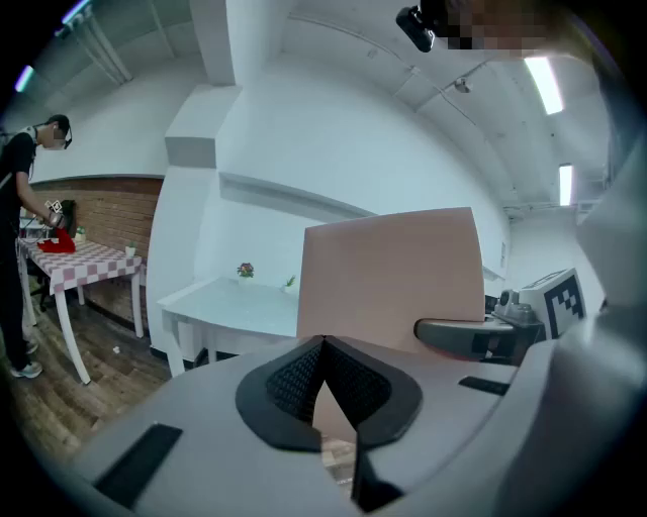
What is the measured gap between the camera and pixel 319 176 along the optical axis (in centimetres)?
104.0

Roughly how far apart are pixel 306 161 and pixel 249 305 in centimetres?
102.8

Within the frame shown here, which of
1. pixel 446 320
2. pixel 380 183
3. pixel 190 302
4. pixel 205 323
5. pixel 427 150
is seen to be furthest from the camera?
pixel 427 150

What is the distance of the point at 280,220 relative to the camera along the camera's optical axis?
113.5 cm

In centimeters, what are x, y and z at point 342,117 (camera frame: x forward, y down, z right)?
(104.9, -124.6, 16.1)

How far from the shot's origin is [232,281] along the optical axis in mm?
998

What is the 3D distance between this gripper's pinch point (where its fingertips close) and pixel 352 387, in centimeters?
4.6

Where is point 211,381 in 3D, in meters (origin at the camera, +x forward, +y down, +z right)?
(0.043, 0.049, -0.045)

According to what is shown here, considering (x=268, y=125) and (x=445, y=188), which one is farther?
(x=445, y=188)

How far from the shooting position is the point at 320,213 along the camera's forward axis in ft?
4.005

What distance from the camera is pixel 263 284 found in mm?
1124

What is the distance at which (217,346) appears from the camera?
1.063 metres

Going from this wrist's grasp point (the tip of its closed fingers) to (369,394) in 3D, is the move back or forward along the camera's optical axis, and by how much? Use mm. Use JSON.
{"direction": "back", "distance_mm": 53}

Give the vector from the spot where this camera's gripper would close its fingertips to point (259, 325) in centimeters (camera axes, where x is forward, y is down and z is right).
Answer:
(40.4, 19.4, -24.7)

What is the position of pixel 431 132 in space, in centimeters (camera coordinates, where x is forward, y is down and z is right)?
(138.2, -163.6, 138.5)

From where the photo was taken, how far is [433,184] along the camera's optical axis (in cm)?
138.9

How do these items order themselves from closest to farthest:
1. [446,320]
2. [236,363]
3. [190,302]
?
[236,363], [446,320], [190,302]

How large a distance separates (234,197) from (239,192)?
55 millimetres

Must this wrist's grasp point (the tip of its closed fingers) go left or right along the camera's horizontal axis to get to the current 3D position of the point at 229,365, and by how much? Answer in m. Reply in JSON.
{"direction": "left", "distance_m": 0.054}

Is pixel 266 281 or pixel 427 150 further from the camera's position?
pixel 427 150

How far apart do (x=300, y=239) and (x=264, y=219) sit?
0.322 meters

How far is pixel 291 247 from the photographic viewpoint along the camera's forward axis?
117.2cm

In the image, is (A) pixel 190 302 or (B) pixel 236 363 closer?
(B) pixel 236 363

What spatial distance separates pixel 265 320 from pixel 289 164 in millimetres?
1014

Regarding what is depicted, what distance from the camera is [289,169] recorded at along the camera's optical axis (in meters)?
0.976

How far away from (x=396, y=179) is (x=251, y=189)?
1265 millimetres

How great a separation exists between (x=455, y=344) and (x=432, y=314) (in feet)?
0.123
